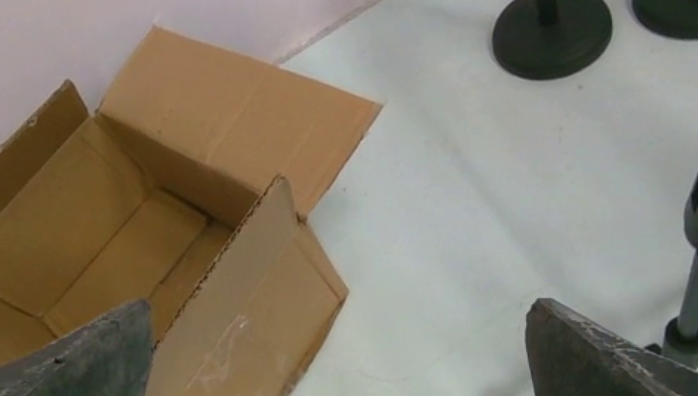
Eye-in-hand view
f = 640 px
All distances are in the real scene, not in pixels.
The vector from the point at x=297, y=104 to the point at x=67, y=94 has a length of 195 mm.
The point at x=67, y=94 has a depth from the camera of 530 mm.
From where the picture was taken, the point at x=464, y=378 is about 478 mm away.
The distance from the point at x=464, y=378 to the point at x=673, y=200 is 212 mm.
The depth of the point at x=369, y=389 is 500 mm.
Going straight from the point at x=369, y=389 to the point at x=592, y=239 covers 211 mm.
Looking through the camera, the point at x=666, y=235 is about 482 mm away.
